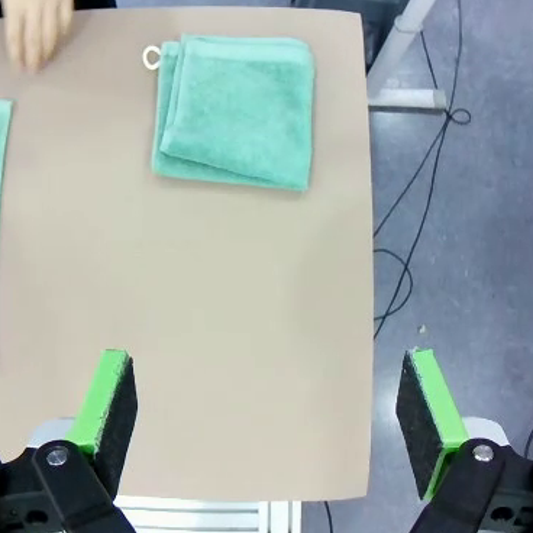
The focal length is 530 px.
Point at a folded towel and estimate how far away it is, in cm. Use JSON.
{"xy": [235, 109], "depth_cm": 58.9}
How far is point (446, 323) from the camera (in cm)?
146.8
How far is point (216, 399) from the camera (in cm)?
56.3
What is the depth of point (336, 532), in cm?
137.5
